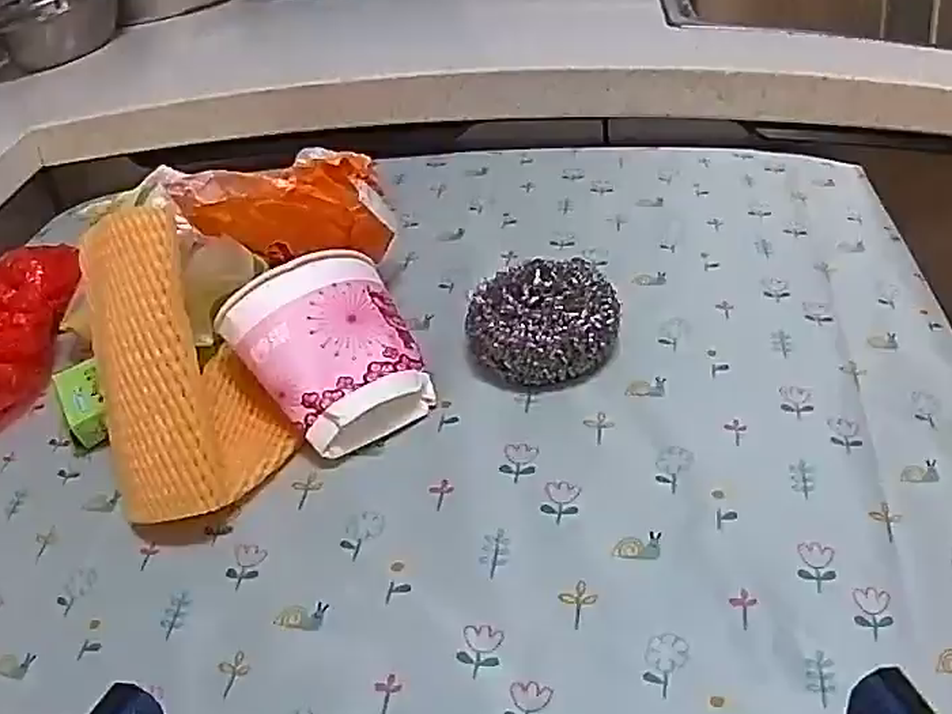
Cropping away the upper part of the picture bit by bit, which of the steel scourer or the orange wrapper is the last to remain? the steel scourer
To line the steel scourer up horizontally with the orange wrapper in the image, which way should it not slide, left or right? right
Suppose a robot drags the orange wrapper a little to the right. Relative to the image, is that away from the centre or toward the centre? toward the centre
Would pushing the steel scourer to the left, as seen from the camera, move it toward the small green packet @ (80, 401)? yes
